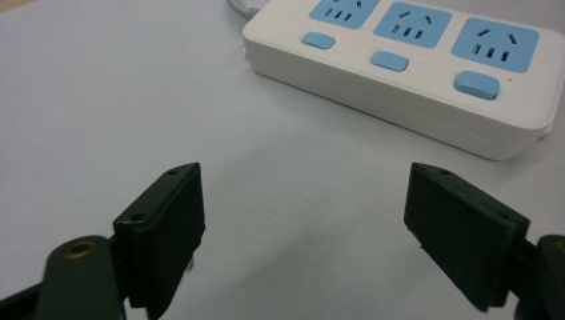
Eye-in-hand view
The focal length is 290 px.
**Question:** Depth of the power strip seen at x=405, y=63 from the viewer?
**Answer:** 14.7 cm

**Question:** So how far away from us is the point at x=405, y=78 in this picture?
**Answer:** 14.3 cm

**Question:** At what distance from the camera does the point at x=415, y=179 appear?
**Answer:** 9.2 cm

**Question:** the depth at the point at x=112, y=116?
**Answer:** 19.4 cm

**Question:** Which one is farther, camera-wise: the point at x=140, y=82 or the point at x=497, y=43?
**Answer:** the point at x=140, y=82

